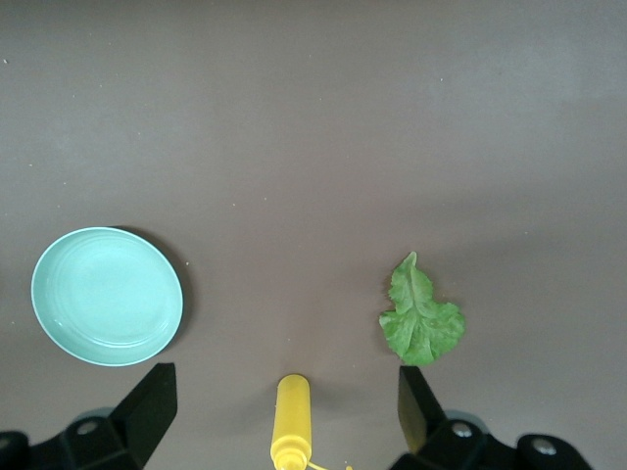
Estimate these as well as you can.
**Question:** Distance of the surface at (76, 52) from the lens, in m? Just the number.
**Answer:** 0.465

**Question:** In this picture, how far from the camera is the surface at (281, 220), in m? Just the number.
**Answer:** 0.520

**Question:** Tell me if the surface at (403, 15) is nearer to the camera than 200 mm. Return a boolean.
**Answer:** false

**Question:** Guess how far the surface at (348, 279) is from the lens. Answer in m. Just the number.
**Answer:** 0.541

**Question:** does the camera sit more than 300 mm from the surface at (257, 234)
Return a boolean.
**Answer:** true

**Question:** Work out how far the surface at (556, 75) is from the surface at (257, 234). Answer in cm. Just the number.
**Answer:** 45.1

